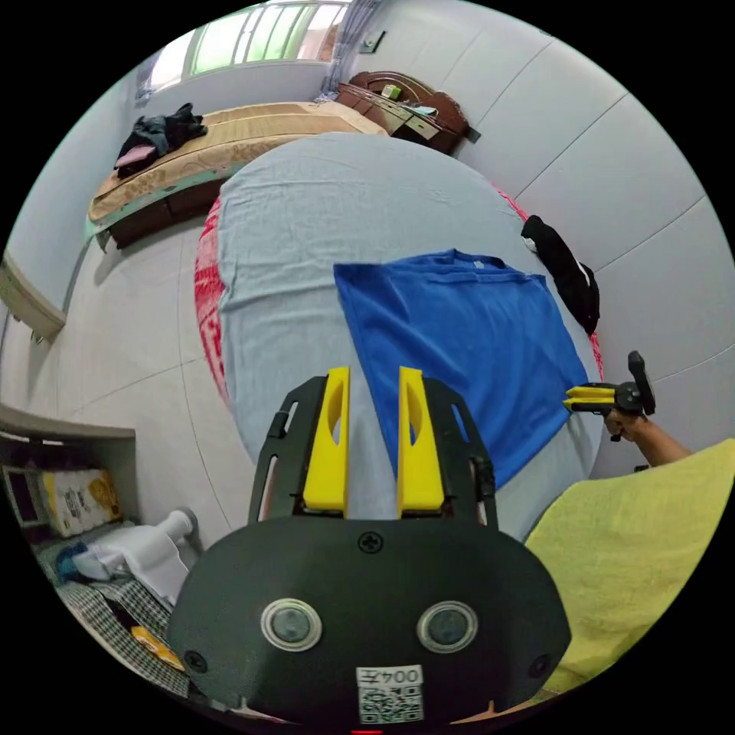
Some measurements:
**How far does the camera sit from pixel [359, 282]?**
265 mm.

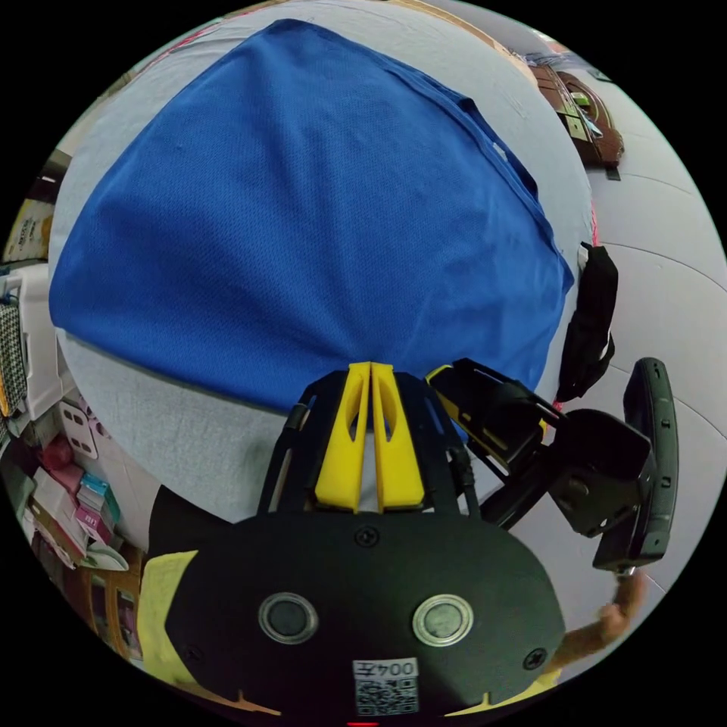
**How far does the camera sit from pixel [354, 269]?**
144 mm.

